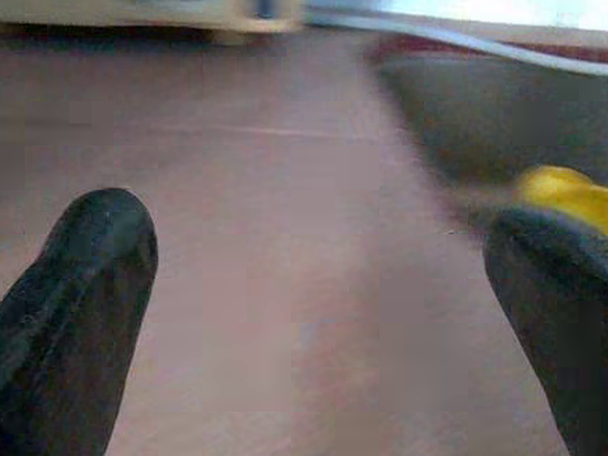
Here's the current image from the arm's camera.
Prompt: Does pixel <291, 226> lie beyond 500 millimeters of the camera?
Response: No.

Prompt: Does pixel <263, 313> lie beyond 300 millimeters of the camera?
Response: No.

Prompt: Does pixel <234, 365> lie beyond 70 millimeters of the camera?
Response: Yes.

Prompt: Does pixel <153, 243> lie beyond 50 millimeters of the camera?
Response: Yes.

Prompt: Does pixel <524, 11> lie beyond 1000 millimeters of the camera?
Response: No.

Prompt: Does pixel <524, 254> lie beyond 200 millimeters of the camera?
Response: No.

